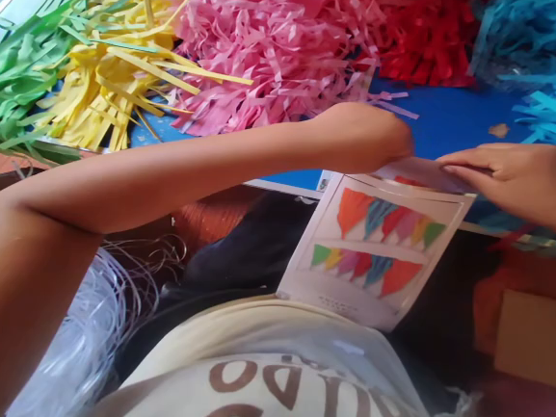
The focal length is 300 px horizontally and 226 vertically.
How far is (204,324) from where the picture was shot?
1.350 feet

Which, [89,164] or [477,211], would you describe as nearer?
[89,164]

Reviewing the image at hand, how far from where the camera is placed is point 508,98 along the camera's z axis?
0.334 m

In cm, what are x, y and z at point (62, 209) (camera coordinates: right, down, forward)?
(-14.9, -0.1, 22.5)

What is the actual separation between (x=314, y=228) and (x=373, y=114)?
0.180m

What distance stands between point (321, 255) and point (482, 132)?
10.72 inches

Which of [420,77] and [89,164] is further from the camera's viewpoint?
[420,77]

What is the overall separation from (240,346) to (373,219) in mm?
216

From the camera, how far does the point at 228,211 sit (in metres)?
0.926

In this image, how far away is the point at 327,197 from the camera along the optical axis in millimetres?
323

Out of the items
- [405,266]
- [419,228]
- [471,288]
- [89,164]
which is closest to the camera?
[89,164]

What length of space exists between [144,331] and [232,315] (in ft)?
0.401

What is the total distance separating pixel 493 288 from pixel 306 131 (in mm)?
582

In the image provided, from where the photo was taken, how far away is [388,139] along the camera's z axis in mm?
224

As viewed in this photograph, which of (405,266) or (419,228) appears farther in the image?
(405,266)

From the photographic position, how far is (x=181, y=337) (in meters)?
0.413

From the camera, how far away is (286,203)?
43.4 cm

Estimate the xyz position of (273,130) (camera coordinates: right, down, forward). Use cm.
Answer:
(-0.3, -7.8, 21.8)

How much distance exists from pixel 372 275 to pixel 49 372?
16.35 inches

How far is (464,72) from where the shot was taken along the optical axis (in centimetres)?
33.1

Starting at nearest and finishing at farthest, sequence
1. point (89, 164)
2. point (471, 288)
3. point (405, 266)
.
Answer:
point (89, 164) → point (405, 266) → point (471, 288)

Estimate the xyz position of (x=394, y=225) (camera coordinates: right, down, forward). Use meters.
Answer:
(0.115, 0.021, 0.303)

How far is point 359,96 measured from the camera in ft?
1.145
